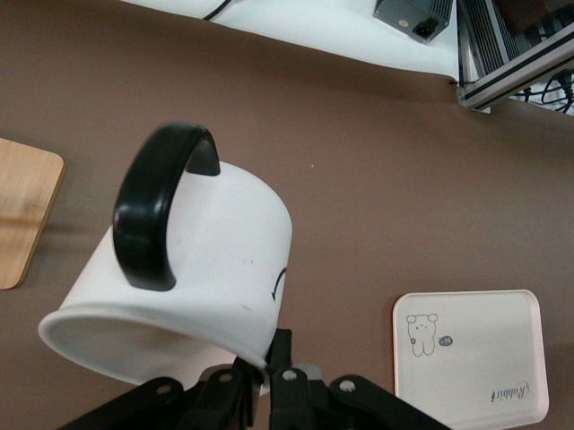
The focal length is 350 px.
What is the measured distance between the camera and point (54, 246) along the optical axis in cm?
39.7

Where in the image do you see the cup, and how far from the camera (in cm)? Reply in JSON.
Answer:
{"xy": [187, 269], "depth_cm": 12.9}

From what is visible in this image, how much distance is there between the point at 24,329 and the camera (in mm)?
377

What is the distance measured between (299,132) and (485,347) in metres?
0.47

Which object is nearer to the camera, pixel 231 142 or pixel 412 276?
pixel 231 142

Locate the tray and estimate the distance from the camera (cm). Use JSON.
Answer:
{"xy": [471, 359], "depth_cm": 56.3}

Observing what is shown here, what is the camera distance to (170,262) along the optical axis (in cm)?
12.9

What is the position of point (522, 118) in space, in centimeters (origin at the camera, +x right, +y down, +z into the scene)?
(46.4, -20.0, 68.7)

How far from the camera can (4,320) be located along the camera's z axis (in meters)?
0.37

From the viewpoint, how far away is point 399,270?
54.4cm

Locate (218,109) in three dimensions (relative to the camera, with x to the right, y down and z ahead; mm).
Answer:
(-100, -152, 484)

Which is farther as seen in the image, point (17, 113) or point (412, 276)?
point (412, 276)

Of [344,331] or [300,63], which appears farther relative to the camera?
[300,63]

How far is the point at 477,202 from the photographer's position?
2.026 feet

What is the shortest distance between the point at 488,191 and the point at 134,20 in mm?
633

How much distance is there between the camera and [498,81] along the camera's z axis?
590 millimetres

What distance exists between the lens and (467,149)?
2.056 feet

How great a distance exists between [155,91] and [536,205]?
27.67 inches

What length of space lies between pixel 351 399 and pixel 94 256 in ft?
0.36
